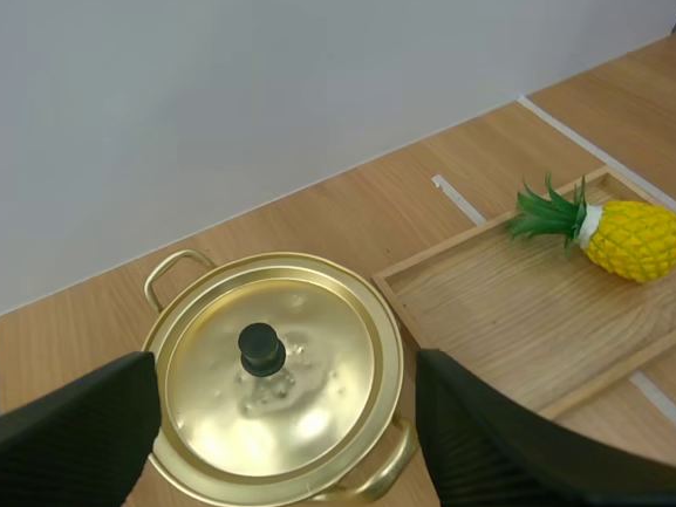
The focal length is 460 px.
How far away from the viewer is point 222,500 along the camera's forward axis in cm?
23.7

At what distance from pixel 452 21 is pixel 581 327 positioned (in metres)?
0.294

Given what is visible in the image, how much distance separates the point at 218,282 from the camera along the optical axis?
0.324 metres

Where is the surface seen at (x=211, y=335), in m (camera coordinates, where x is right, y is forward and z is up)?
(-0.084, 0.301, -0.054)

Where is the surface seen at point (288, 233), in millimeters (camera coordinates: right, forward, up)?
(-48, 445, 19)

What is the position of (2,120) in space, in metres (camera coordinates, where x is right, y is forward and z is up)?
(-0.224, 0.300, 0.089)

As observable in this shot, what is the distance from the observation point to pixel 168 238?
44.1 cm

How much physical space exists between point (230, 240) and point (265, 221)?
39mm

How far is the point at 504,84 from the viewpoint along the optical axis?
0.520 meters

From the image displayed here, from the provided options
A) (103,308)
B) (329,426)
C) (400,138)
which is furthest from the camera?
(400,138)

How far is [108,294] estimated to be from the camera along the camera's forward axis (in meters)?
0.416

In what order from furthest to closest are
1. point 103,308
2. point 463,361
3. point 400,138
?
point 400,138
point 103,308
point 463,361

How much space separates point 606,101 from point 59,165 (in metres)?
0.570

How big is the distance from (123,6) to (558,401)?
1.291 ft

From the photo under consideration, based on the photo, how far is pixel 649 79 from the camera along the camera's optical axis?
1.814 ft

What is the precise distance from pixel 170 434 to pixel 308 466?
85 mm

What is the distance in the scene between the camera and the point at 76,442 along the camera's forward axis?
84mm

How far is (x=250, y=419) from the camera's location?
262mm

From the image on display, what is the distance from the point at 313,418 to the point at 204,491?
6.9 cm

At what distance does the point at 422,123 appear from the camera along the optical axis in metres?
0.500

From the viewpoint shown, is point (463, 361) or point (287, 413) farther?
point (463, 361)

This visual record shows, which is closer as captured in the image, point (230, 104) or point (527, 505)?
point (527, 505)

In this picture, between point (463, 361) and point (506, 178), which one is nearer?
point (463, 361)
